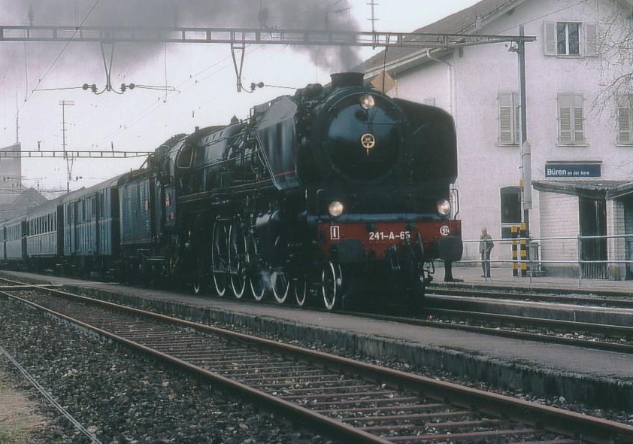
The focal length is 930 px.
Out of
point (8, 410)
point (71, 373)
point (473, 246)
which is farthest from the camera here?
point (473, 246)

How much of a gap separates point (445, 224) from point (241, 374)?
22.7ft

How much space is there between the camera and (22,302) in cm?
2202

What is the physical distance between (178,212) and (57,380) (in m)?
12.3

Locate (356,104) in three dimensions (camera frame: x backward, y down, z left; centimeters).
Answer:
(-1528, -194, -66)

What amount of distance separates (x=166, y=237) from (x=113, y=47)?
4.78m

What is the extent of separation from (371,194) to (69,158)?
35.7 meters

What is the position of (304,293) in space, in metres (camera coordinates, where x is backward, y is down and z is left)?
(-16.75, 1.27, 0.22)

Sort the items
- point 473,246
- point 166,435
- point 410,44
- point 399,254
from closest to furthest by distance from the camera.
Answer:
point 166,435 < point 399,254 < point 410,44 < point 473,246

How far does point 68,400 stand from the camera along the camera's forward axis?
834 cm

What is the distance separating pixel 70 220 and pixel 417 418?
32491mm

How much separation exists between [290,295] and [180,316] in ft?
6.90

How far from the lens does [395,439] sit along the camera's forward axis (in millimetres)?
6111

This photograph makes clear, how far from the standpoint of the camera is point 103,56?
863 inches

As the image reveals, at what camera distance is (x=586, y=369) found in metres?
8.06

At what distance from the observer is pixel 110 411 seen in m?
7.70

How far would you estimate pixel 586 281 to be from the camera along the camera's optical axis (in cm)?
2298

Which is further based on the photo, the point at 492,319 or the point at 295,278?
the point at 295,278

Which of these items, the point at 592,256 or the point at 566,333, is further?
the point at 592,256

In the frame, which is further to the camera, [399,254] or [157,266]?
[157,266]

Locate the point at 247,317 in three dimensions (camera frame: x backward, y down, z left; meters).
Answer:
(-14.01, 1.42, 1.03)

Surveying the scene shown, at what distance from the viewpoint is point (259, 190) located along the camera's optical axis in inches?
654

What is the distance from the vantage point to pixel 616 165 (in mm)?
35020
